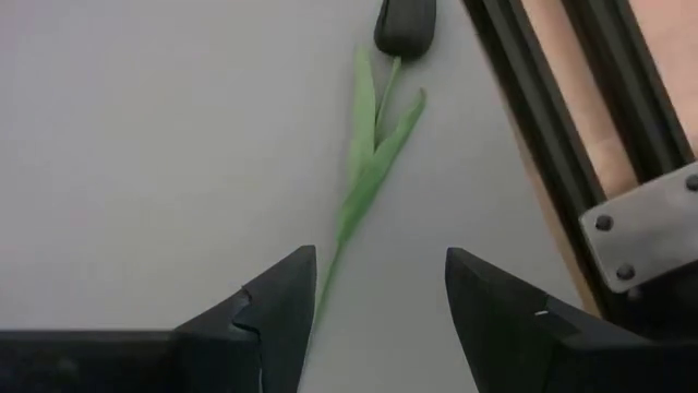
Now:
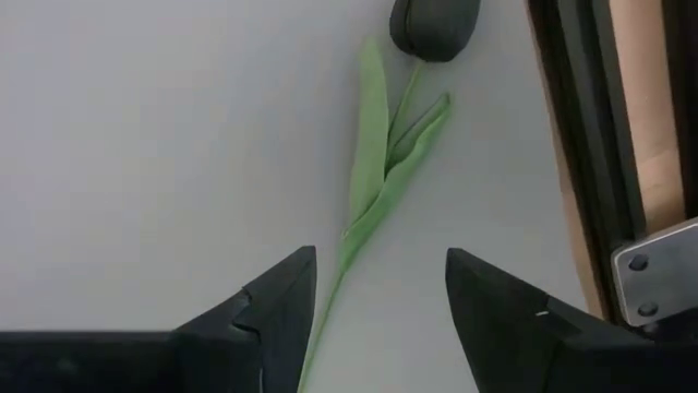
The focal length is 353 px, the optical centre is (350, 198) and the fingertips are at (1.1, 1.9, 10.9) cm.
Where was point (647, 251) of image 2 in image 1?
[610, 211]
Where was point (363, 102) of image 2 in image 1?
[354, 90]
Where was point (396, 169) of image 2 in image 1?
[383, 144]
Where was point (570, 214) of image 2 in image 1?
[539, 194]
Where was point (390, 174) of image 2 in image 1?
[379, 148]
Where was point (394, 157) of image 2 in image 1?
[381, 135]
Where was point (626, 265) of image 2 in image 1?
[593, 225]
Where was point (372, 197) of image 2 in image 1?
[363, 167]
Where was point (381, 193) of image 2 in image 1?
[371, 163]
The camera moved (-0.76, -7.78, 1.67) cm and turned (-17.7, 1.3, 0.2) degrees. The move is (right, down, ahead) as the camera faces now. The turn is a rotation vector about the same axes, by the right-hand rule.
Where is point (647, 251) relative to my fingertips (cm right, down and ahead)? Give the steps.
In image 1: (610, 211)
Lens distortion: small
Without the rotation = (610, 211) rotated by (17.7, -1.3, -0.2) degrees = (607, 99)
Disparity in y = 99 − 251 = -152 px
Pixels from centre = 99 − 198 = -99 px
Depth = (focal length × move down − pixels from centre × move ahead) ÷ disparity = (353 × (-7.78) − (-99) × 1.67) ÷ (-152) = (-2746.34 − (-165.33)) ÷ (-152) = -2581.01 ÷ (-152) = 17.0 cm
Right of the camera ≈ 14.5 cm
Down from the camera ≈ 2.6 cm
From the fingertips = (right, down, depth) − fingertips = (14.5, 2.6, 17.0) − (1.1, 1.9, 10.9) = (13.4, 0.7, 6.1) cm
Between the fingers? no
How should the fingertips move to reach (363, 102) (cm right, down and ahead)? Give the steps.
In image 1: (354, 90)
Lens distortion: small
Without the rotation = (354, 90) rotated by (17.7, -1.3, -0.2) degrees = (345, -47)
Disparity in y = -47 − 102 = -149 px
Pixels from centre = -47 − 198 = -245 px
Depth = (focal length × move down − pixels from centre × move ahead) ÷ disparity = (353 × (-7.78) − (-245) × 1.67) ÷ (-149) = (-2746.34 − (-409.15)) ÷ (-149) = -2337.19 ÷ (-149) = 15.7 cm
Right of the camera = (x − centre x) × depth ÷ focal length = (363 − 350) × 15.7 ÷ 353 = 0.6 cm
Down from the camera = (y − centre y) × depth ÷ focal length = (102 − 198) × 15.7 ÷ 353 = -4.3 cm
From the fingertips = (right, down, depth) − fingertips = (0.6, -4.3, 15.7) − (1.1, 1.9, 10.9) = (-0.5, -6.2, 4.8) cm
Between the fingers? no
